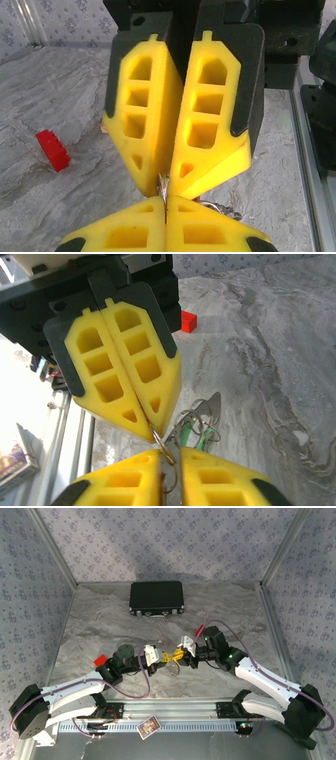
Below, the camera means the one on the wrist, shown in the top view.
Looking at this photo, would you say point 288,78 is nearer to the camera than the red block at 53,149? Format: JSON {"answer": true}
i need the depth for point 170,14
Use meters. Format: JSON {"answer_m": 0.109}
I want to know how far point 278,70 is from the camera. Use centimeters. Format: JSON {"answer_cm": 13.1}
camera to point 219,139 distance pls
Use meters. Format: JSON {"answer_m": 0.092}
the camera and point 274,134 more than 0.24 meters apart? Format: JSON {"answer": true}
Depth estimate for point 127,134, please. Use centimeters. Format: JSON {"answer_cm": 10.8}
